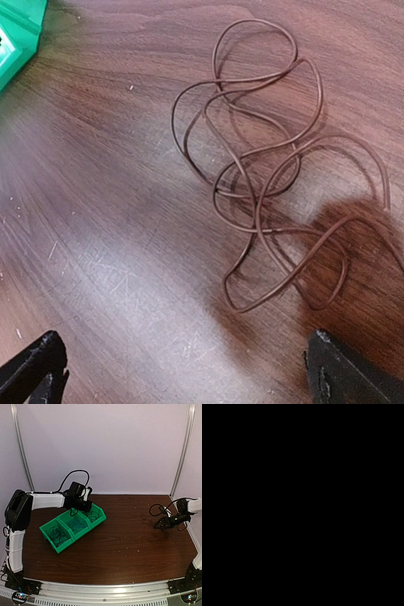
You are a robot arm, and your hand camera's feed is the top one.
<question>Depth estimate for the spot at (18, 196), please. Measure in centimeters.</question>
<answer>21.9 centimeters.</answer>
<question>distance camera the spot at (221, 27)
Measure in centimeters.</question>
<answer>Around 14.1 centimeters.</answer>
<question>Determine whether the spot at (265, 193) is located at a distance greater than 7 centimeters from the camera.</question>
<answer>yes</answer>
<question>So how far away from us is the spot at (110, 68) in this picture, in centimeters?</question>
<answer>About 18.1 centimeters from the camera.</answer>
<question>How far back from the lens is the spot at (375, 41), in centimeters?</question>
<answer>Roughly 10.0 centimeters.</answer>
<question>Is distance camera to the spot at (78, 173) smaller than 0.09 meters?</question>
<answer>no</answer>
